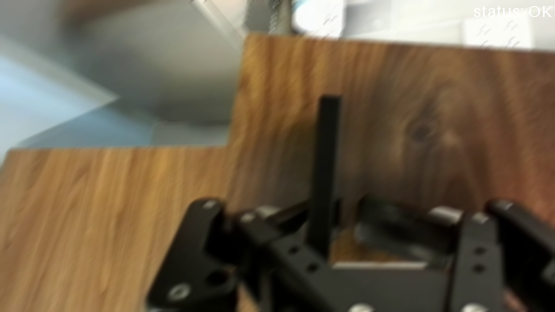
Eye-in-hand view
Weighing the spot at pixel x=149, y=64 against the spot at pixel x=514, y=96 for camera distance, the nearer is the spot at pixel x=514, y=96.
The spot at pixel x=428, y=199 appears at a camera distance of 157 mm.
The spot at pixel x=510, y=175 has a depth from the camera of 151 mm.
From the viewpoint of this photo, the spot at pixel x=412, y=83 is 173 mm away.
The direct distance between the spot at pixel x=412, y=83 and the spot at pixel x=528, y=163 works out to 66 mm.
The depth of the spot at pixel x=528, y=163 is 152 mm.
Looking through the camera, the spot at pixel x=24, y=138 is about 666 mm away.
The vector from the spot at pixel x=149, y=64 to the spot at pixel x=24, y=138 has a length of 330 mm.
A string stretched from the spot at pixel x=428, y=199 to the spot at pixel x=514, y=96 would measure 69 mm.
